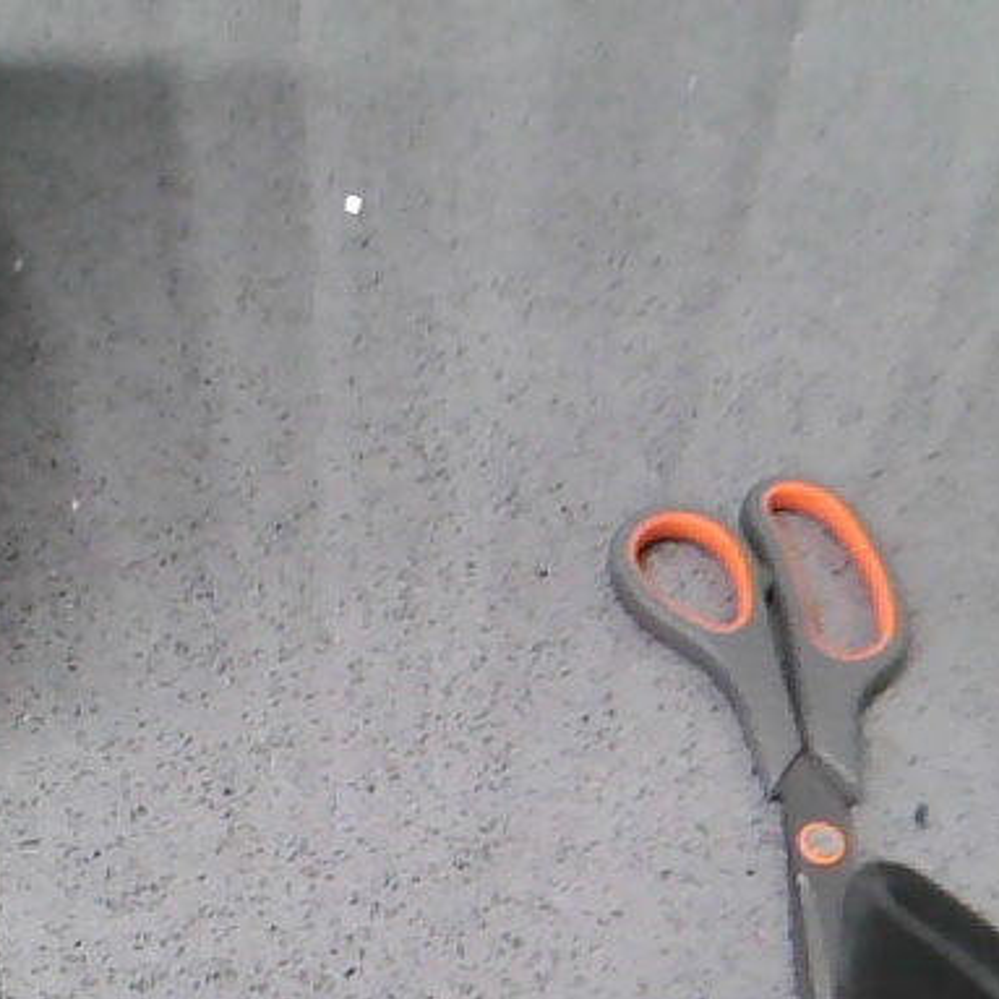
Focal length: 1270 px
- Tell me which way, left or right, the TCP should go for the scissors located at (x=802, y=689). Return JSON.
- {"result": "right"}
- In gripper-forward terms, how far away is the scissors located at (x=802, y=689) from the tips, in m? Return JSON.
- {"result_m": 0.201}
